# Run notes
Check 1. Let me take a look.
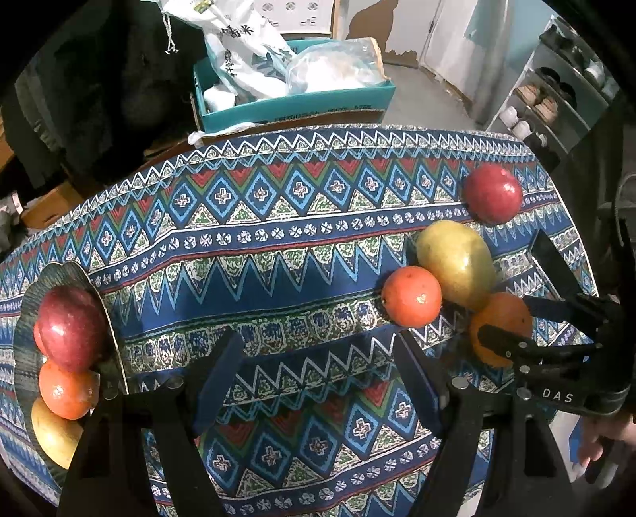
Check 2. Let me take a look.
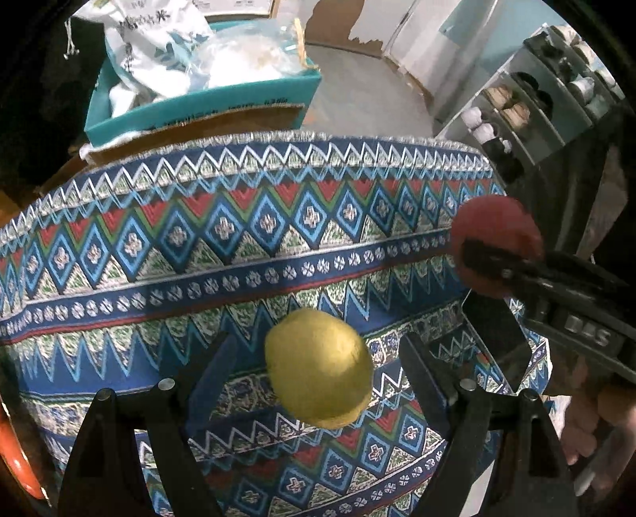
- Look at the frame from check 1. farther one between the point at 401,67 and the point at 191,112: The point at 401,67.
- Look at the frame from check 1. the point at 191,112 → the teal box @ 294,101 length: 0.347 m.
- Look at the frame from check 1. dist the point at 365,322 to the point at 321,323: 0.036 m.
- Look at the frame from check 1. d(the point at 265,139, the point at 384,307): 0.194 m.
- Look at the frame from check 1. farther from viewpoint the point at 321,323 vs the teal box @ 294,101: The teal box @ 294,101.
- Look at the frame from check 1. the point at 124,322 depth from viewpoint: 0.160 m.
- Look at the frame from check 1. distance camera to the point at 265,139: 0.216 m.
